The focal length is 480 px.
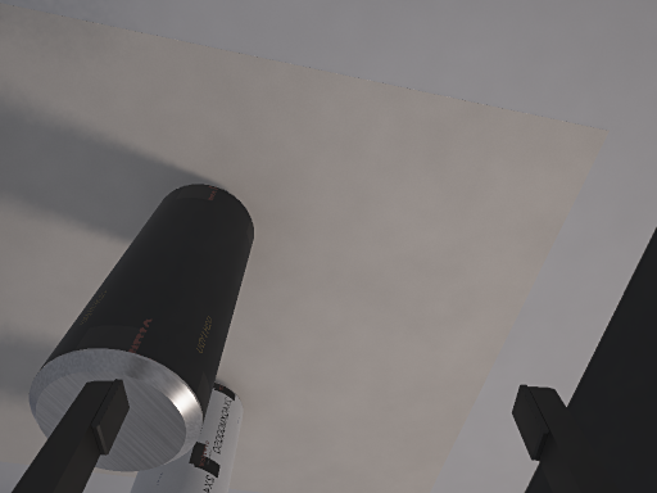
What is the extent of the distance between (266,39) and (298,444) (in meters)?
0.277

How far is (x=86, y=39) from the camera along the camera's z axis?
216mm

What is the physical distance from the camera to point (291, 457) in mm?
361

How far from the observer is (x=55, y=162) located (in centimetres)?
24.5

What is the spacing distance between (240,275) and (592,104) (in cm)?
18.7

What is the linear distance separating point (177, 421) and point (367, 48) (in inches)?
6.84

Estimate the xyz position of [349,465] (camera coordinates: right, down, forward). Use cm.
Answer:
(1.6, 16.7, 36.6)

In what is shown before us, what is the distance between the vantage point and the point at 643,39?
0.217 meters

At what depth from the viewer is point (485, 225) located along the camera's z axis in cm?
26.4

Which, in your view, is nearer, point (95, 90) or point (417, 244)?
point (95, 90)

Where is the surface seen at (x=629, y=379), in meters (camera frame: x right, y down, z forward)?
(0.408, 0.180, 0.648)

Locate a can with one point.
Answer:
[157,328]

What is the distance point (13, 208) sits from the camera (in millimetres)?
258

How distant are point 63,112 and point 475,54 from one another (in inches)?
7.81

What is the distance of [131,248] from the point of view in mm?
197

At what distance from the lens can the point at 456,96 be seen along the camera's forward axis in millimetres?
230

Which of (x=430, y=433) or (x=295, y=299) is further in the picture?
(x=430, y=433)

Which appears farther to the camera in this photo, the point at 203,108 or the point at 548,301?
the point at 548,301
